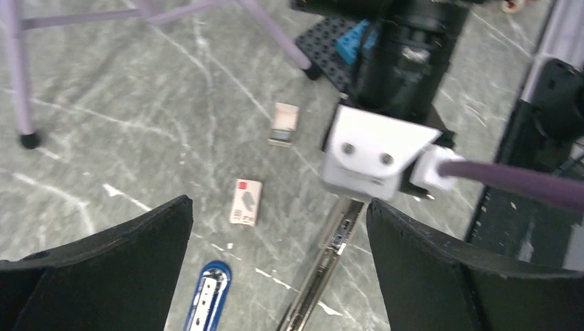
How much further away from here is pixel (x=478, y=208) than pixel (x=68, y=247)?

11.8 inches

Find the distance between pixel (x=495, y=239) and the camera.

14.7 inches

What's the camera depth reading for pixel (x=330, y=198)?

14.9 inches

